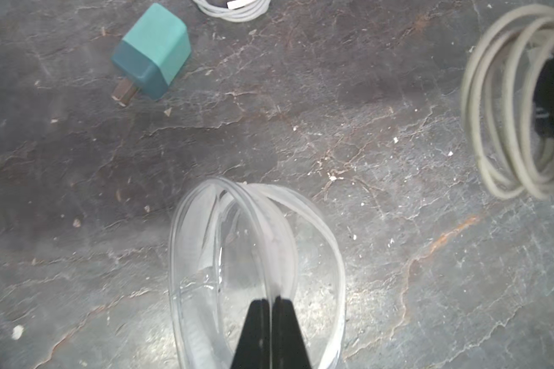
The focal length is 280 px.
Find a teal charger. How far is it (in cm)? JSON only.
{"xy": [152, 52], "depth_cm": 17.5}
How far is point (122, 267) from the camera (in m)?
0.200
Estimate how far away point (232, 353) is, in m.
0.170
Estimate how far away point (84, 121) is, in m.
0.204
